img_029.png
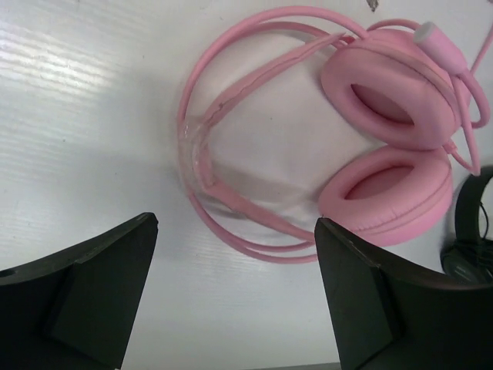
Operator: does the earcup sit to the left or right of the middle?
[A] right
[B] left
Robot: A
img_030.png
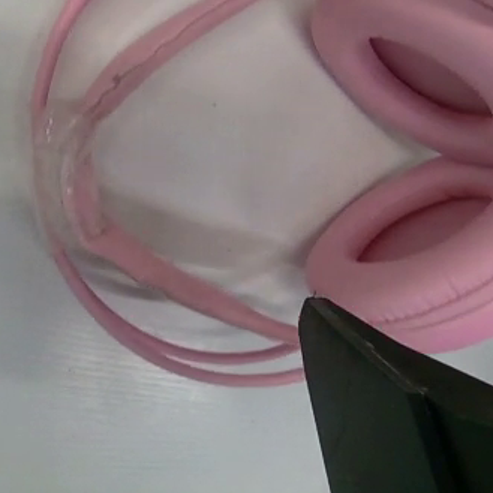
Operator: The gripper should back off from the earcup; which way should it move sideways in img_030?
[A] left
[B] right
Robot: A
